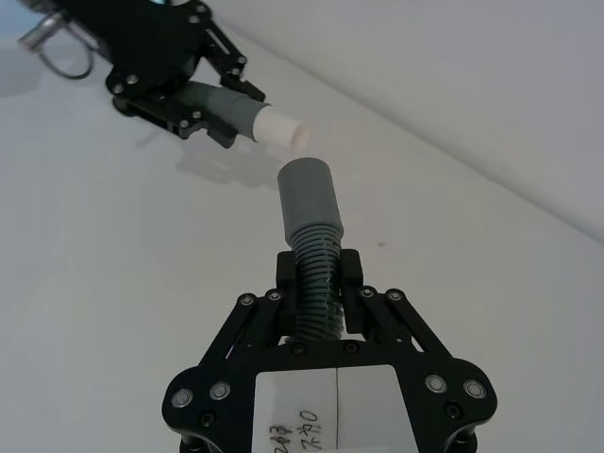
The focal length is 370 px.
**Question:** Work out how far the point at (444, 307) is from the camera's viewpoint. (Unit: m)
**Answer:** 0.273 metres

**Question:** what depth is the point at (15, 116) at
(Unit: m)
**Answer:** 0.407 metres

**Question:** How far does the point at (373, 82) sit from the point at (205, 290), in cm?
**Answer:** 28.6 centimetres

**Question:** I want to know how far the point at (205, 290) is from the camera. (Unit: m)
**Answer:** 0.277 metres

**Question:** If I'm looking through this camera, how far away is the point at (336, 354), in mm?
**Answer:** 119 millimetres

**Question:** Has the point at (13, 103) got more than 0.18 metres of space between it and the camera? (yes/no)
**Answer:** yes

